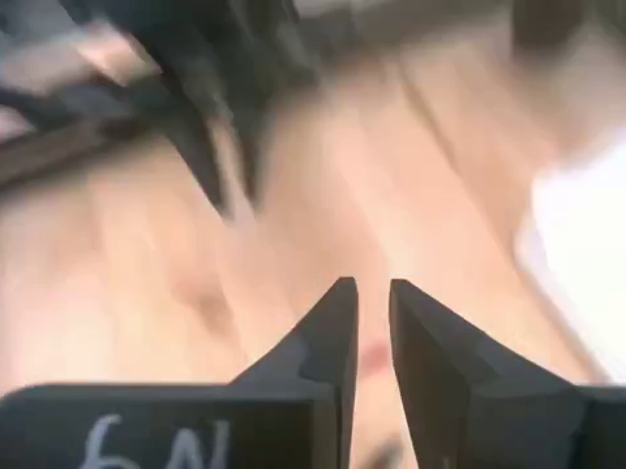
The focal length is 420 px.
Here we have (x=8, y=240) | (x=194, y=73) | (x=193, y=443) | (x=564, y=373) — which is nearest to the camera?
(x=193, y=443)

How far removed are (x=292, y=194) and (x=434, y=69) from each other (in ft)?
0.698

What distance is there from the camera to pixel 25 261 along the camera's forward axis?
0.420 m

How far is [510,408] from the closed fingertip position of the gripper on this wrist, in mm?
58

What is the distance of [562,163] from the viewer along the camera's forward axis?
383 mm

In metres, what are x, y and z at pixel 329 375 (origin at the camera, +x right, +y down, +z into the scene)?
(0.002, 0.020, 0.059)

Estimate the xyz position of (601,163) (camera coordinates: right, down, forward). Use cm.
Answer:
(26.6, -6.6, 37.1)

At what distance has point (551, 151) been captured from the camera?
390 mm

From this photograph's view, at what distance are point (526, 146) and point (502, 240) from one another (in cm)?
10.5

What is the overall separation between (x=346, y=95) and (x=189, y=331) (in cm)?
28.6

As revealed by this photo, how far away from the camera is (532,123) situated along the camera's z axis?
0.406 metres

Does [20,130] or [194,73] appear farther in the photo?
[20,130]

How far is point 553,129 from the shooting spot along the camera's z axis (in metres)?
0.400

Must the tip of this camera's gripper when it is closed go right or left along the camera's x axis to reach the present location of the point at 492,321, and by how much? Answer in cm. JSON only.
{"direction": "right", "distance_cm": 13.0}

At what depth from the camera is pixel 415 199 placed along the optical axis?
38.9 centimetres

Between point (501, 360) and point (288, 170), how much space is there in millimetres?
372

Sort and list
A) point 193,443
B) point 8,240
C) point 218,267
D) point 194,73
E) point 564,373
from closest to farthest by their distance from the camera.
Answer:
1. point 193,443
2. point 194,73
3. point 564,373
4. point 218,267
5. point 8,240

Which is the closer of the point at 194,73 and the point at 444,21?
the point at 194,73

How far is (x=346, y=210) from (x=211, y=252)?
0.131m

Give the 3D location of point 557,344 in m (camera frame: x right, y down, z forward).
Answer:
(0.193, 0.087, 0.320)

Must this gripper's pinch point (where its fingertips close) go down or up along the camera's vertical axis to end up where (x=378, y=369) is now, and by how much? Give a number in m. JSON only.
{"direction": "down", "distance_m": 0.090}

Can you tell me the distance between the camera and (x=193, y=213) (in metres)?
0.416

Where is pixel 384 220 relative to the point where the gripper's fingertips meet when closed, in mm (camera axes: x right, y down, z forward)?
(49, -31, 276)

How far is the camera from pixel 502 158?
0.394 m

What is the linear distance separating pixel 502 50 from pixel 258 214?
321mm

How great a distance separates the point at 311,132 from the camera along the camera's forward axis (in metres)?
0.438

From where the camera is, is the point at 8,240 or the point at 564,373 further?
the point at 8,240
